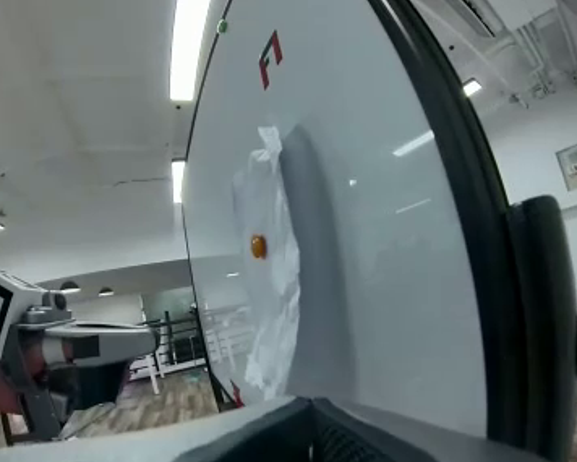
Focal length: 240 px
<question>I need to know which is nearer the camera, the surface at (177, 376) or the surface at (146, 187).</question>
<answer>surface at (177, 376)</answer>
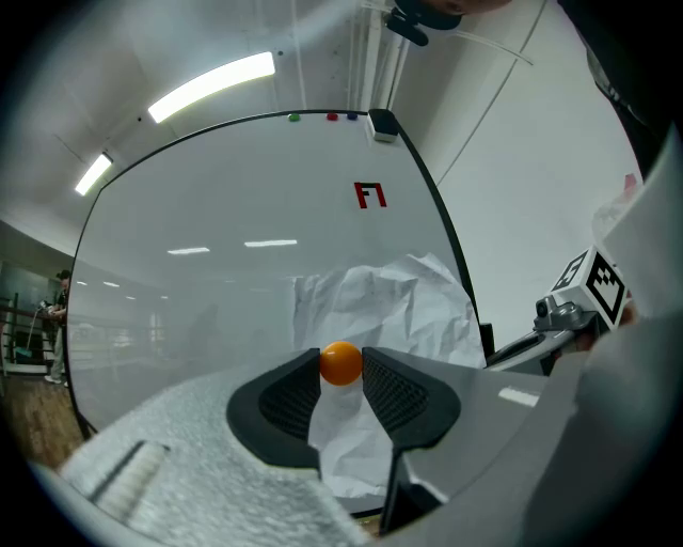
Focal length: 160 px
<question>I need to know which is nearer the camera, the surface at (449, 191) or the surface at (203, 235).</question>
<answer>surface at (203, 235)</answer>
